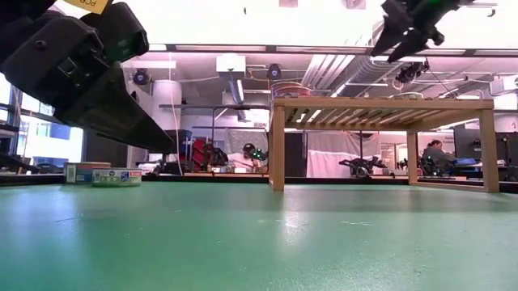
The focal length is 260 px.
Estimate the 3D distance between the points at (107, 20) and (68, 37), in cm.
8.6
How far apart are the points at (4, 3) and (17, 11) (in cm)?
1.0
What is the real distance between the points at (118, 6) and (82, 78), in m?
0.084
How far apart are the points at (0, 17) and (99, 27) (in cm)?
6.8
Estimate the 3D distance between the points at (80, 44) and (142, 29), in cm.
9.1
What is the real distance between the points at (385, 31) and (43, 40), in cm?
53.1
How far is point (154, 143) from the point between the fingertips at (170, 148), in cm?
2.7
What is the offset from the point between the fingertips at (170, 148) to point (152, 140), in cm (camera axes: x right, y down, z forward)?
-0.6, -0.7, -2.7
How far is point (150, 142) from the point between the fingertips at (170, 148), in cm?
3.0
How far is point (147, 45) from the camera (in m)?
0.271
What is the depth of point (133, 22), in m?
0.236
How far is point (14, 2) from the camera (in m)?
0.220
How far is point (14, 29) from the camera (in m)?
0.207
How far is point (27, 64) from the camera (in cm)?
15.1
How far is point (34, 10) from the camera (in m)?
0.269
